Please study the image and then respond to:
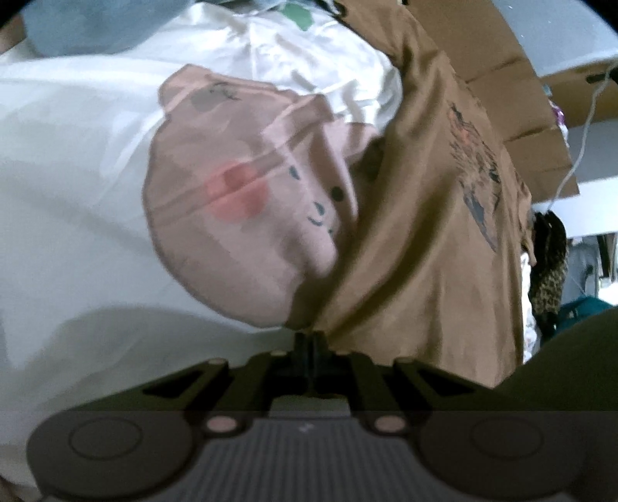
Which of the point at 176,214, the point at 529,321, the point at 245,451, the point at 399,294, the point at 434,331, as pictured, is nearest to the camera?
the point at 245,451

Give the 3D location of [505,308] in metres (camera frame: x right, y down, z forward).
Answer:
(0.355, 0.069, 0.437)

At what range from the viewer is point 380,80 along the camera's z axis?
258 millimetres

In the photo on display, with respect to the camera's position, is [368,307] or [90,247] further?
[368,307]

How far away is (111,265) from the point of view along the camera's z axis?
0.11 metres

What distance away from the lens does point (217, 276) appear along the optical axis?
0.455 feet

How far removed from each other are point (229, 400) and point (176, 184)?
0.11m

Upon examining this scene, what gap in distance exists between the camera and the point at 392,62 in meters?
0.29

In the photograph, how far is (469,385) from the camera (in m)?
0.07

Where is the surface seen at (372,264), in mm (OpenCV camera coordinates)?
(42, -5, 196)

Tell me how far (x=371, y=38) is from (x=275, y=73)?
0.622 feet

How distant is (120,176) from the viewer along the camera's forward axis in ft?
0.37

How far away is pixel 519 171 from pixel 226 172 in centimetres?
90.1

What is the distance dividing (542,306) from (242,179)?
0.83 meters

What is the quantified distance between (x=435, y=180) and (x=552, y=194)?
731 mm

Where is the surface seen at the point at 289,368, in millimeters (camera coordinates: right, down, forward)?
(-8, 36, 102)

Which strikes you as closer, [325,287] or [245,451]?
[245,451]

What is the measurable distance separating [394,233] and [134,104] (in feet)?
0.66

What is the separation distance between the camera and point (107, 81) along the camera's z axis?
0.10 metres

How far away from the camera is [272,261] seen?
155mm

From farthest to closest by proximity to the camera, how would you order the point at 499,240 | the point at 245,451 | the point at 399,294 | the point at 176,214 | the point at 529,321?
the point at 529,321, the point at 499,240, the point at 399,294, the point at 176,214, the point at 245,451

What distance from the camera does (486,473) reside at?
0.04 metres
